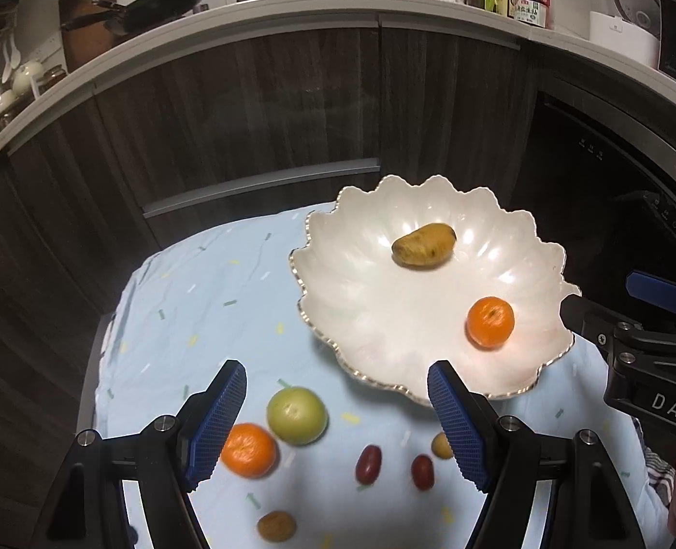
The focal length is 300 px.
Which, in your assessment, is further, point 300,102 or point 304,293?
point 300,102

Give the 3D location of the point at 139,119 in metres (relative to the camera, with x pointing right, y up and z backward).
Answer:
(-0.402, 0.323, -0.444)

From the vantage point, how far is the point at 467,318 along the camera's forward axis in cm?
26.5

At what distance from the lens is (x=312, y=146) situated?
59.4cm

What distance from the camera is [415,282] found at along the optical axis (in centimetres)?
31.7

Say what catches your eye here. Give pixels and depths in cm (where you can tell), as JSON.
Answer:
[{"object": "brown nut-like fruit", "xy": [276, 526], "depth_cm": 14.9}, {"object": "green fruit", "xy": [297, 415], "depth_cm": 19.5}, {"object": "brown oval fruit", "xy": [424, 245], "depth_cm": 31.0}, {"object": "small tan fruit", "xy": [440, 445]}, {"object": "light blue cloth", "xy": [195, 306], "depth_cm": 31.3}, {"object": "white scalloped bowl", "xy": [374, 316], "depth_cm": 29.0}]

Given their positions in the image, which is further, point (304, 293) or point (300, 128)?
point (300, 128)

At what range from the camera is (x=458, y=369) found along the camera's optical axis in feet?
0.788

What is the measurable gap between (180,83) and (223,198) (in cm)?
28.9

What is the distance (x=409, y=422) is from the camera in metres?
0.221

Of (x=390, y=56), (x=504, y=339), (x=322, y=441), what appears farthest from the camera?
(x=390, y=56)

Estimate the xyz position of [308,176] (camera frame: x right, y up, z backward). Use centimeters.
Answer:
(-6.7, 22.0, -64.0)

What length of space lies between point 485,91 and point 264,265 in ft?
2.080

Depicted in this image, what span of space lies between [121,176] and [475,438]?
74.8 centimetres

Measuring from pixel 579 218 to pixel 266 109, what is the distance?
28.06 inches

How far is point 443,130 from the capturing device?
0.608m

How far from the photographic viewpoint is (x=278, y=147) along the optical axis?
58.2 centimetres

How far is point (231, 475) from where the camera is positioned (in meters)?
0.191
